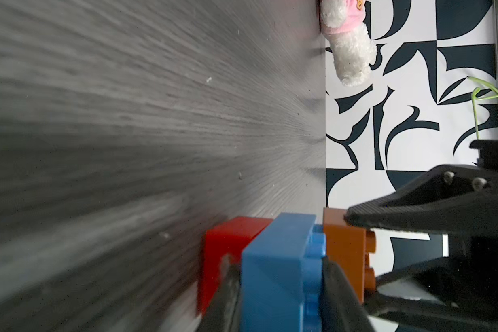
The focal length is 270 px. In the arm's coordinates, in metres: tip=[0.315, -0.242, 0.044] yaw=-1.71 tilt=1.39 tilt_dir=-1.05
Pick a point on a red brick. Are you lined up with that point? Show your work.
Red brick: pixel (224, 249)
Going straight down, the gripper lands at: (201, 273)
Gap right in the picture ~ 0.000 m
Gap up in the picture ~ 0.008 m
Picture right, in the arm's axes = (cos(yaw), sin(yaw)) = (cos(-1.71), sin(-1.71)) = (-0.139, -0.990)
Picture up, in the arm's axes = (-sin(yaw), cos(yaw)) = (0.990, -0.139)
Move = gap right * picture right + gap up * picture up = 0.000 * (-0.139, -0.990) + 0.008 * (0.990, -0.139) = (0.008, -0.001) m
Goal = tip + move = (0.315, -0.242) + (0.008, -0.001) = (0.323, -0.243) m
Length of the move = sqrt(0.008**2 + (-0.001)**2) = 0.008 m
Lined up (within 0.02 m)? 0.008 < 0.02, so yes
